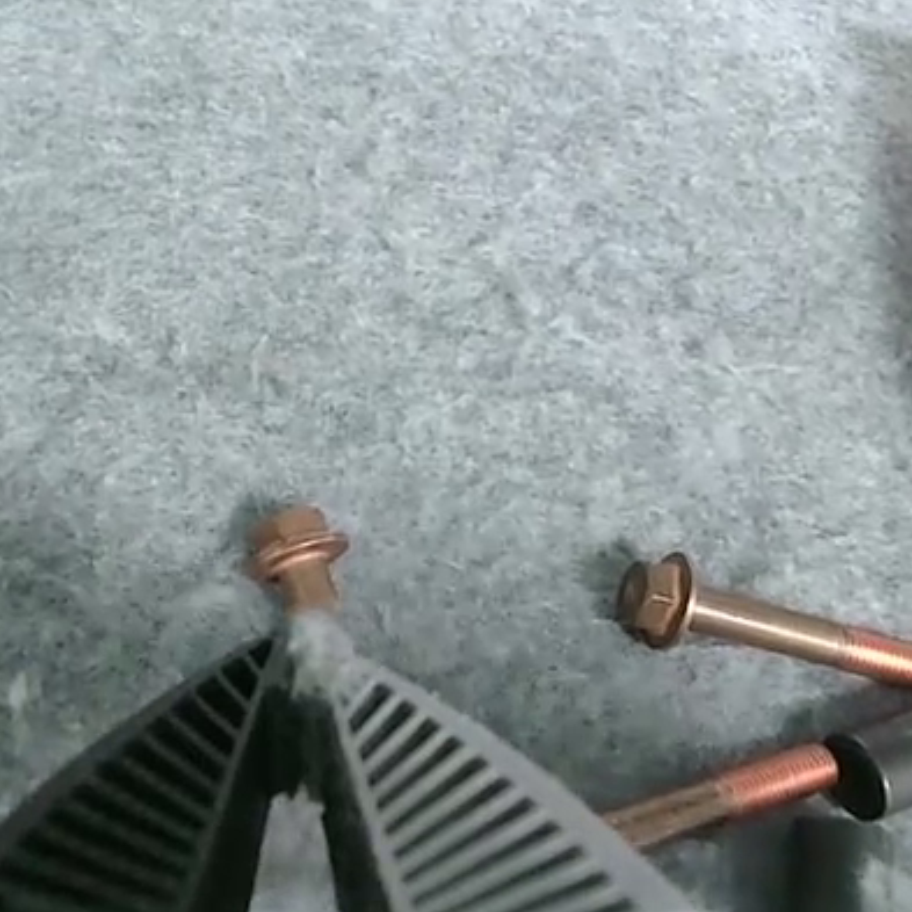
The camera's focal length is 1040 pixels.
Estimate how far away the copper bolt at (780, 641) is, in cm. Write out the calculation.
Real size: about 6.3 cm
Edges: (621, 582), (908, 689)
Size in the image = sqrt((908 - 621)^2 + (689 - 582)^2) = 306 px
Distance = focal length * real size / size in the image = 1040 * 6.3 / 306 = 21.4 cm
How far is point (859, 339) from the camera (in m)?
0.258
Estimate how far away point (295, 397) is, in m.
0.225
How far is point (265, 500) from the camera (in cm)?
21.3
